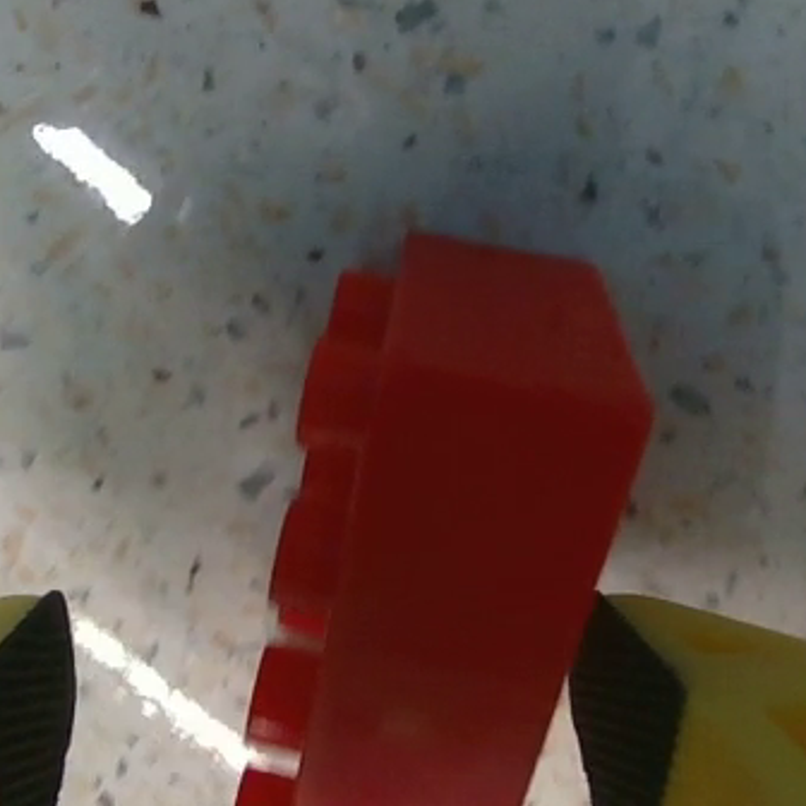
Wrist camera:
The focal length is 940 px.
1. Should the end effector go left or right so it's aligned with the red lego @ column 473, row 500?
Right, as far as I can tell.
